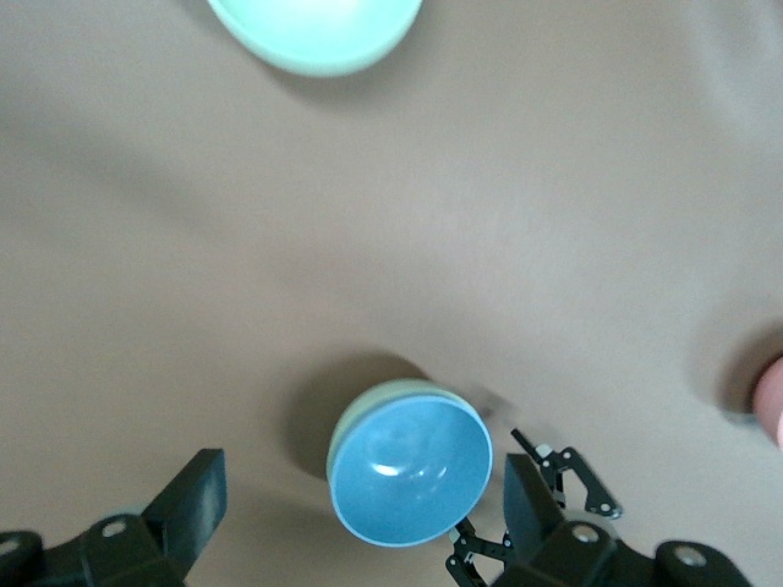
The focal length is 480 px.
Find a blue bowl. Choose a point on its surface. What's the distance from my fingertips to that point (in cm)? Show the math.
Where the fingertips would meet: pixel (365, 477), depth ≈ 16.4 cm
Blue bowl: pixel (409, 465), depth ≈ 42.1 cm
Forward = object depth - fingertip depth = 42.1 - 16.4 = 25.7 cm
Right of the fingertips ≈ 2.3 cm
Down from the fingertips ≈ 8.6 cm
Distance = √(forward² + right² + down²) = √(25.7² + 2.3² + 8.6²) = 27.2 cm
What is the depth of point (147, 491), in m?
0.395
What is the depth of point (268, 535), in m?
0.438
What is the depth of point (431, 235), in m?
0.381
